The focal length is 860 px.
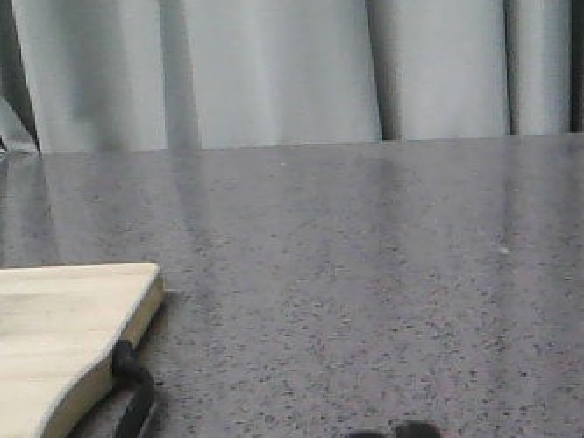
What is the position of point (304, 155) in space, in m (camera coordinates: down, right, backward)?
(-0.052, 0.010, -0.709)

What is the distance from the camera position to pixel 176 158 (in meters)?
0.725

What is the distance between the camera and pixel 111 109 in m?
0.775

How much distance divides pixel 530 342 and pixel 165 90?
0.486m

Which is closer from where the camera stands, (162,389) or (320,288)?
(162,389)

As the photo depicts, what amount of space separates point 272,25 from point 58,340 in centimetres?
41.6

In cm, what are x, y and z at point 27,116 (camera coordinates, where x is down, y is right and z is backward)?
(-8.6, -22.2, -77.2)

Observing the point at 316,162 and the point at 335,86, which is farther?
the point at 335,86

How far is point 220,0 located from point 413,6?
0.525 feet

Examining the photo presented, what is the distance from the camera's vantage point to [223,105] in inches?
30.05

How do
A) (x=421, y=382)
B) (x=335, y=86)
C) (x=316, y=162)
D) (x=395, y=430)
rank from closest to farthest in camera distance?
1. (x=395, y=430)
2. (x=421, y=382)
3. (x=316, y=162)
4. (x=335, y=86)

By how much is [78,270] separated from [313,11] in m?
0.356

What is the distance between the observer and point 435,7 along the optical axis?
708 millimetres

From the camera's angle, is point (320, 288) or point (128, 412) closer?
point (128, 412)

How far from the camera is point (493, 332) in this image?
373 mm

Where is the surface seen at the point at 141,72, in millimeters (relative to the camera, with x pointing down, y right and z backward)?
(-124, -127, -763)

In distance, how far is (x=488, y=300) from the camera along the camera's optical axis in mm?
407

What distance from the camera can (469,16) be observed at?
700 millimetres

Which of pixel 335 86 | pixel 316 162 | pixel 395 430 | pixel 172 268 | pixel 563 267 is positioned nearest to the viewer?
pixel 395 430

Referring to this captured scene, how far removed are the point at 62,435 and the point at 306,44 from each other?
18.54 inches

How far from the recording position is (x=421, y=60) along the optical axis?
0.724 m

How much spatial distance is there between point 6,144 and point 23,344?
1.470 feet

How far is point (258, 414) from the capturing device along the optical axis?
0.326 meters
